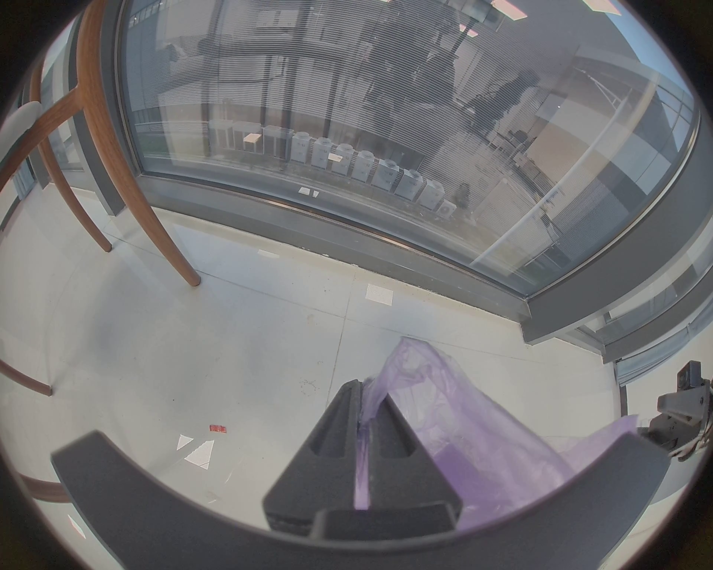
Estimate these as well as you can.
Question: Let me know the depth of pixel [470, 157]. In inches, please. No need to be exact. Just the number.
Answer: 12

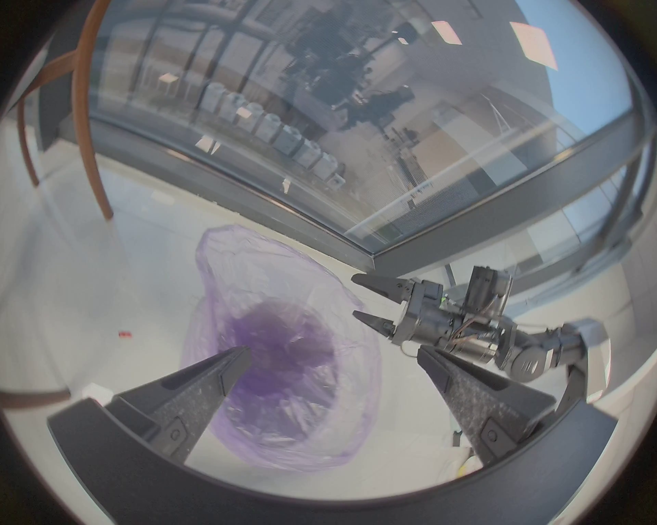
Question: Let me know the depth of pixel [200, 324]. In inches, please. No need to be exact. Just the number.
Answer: 13

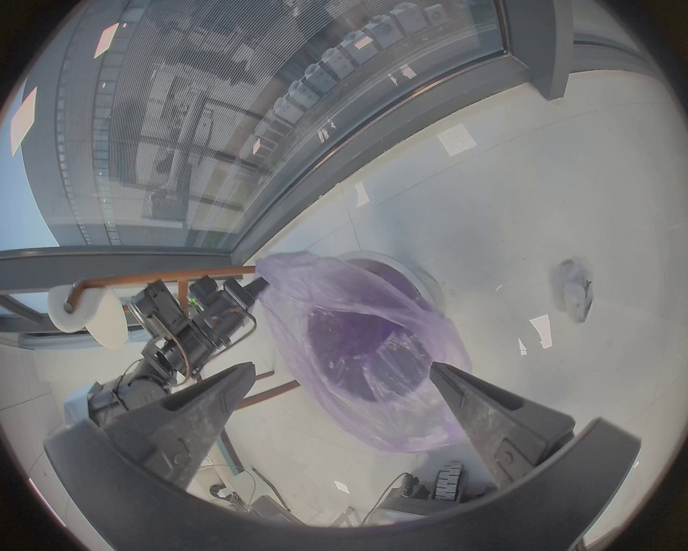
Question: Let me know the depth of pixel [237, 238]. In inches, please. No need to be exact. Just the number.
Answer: 33

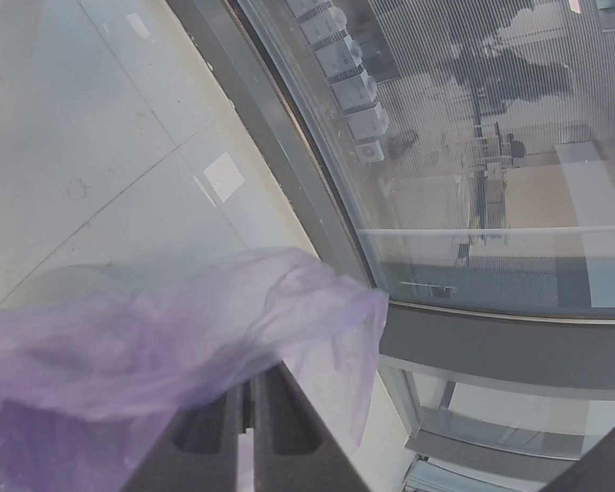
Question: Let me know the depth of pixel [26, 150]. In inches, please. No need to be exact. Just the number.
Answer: 8

